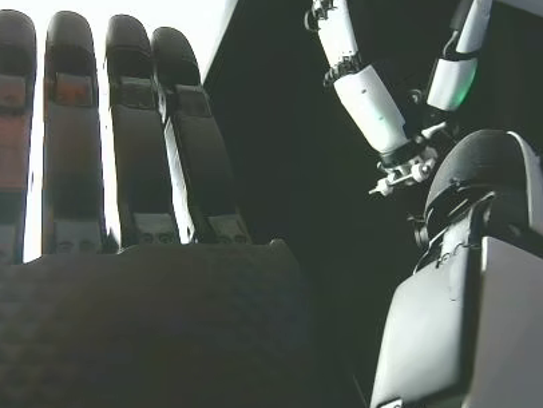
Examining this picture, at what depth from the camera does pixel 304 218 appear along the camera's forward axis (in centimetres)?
76.0

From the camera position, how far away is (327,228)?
0.77 m

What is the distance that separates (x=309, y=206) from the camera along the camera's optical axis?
762mm

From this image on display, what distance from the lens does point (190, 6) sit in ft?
1.85

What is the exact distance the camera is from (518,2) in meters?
0.70

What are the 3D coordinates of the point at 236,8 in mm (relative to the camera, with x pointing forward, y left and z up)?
(618, 51, 280)

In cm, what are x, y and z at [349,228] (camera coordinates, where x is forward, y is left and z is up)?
(77.9, -13.8, -4.3)

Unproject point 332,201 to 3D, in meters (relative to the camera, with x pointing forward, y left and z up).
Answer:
(0.769, -0.106, 0.004)

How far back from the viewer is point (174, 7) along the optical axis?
54.9cm

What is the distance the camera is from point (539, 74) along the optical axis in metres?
0.77

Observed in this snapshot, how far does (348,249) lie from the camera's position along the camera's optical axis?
2.564 feet

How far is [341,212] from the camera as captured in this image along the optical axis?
0.78m
